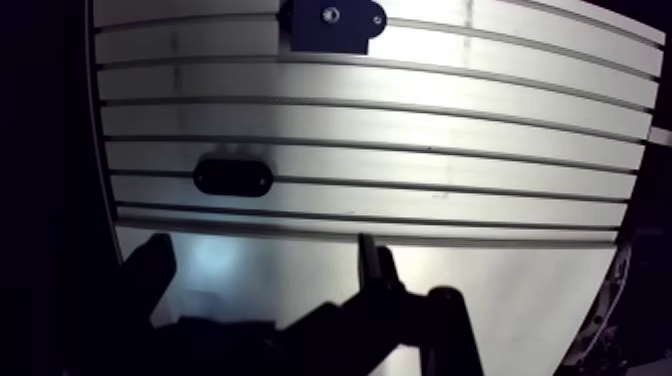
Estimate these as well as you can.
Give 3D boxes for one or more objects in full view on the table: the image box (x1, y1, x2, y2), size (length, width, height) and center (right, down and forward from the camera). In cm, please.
black oval plate: [192, 159, 273, 197]; [10.4, 4.2, 1.5]; [-13.1, -1.4, 47.0] cm

